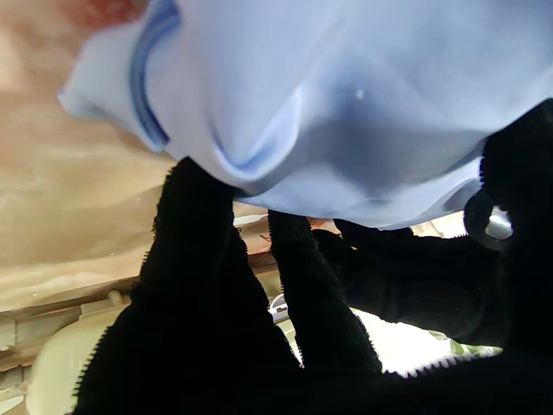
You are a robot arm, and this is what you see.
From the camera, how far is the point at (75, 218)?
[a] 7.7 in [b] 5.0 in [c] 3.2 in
b

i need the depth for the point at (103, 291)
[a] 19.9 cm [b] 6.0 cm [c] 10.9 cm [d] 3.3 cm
a

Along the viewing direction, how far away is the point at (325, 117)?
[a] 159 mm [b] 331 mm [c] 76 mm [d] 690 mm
c

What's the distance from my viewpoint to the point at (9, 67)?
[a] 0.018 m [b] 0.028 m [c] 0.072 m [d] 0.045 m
c

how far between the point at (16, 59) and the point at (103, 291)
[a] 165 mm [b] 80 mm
a

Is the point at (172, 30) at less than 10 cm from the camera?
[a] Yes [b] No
a

